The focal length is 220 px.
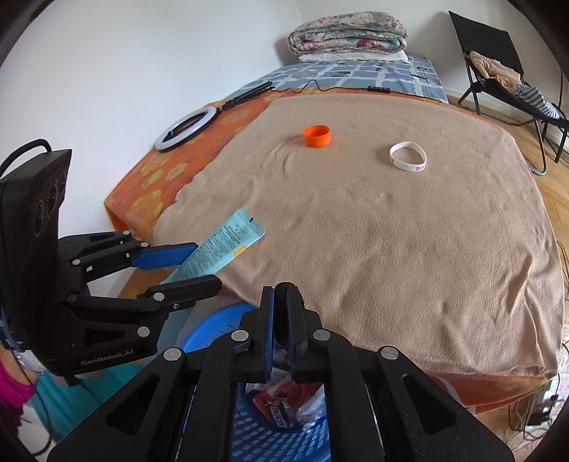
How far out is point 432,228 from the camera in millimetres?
201

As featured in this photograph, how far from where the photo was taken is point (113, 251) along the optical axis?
141 millimetres

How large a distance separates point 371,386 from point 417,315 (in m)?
0.138

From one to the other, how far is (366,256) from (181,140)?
0.606 m

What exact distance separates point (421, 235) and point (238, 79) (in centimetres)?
116.1

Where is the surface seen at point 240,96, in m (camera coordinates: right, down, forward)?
(-0.137, -0.484, 0.633)

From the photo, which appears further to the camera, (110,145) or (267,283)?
(110,145)

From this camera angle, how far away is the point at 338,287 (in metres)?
0.202

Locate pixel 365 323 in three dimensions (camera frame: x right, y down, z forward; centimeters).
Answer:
(7.7, 7.8, 17.6)

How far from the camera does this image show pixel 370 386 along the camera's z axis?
0.062 meters

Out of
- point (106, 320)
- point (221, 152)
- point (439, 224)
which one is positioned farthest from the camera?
point (221, 152)

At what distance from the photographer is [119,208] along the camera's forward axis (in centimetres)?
48.9

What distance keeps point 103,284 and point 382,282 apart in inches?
37.07

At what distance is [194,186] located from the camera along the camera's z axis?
1.206ft

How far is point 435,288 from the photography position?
17.0cm

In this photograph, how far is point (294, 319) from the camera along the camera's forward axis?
0.088 m

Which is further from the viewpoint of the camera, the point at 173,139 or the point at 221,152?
the point at 173,139

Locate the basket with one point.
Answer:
(213, 334)
